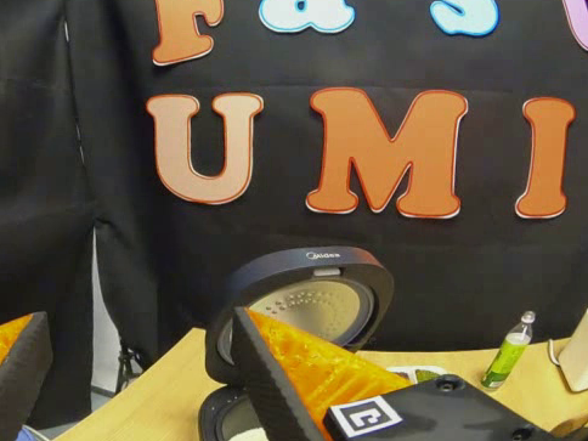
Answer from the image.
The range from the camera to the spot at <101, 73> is 35.0 inches.
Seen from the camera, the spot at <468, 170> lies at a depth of 33.5 inches.
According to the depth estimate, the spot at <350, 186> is 35.1 inches from the camera.
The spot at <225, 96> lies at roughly 34.3 inches from the camera.
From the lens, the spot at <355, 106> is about 33.3 inches away.
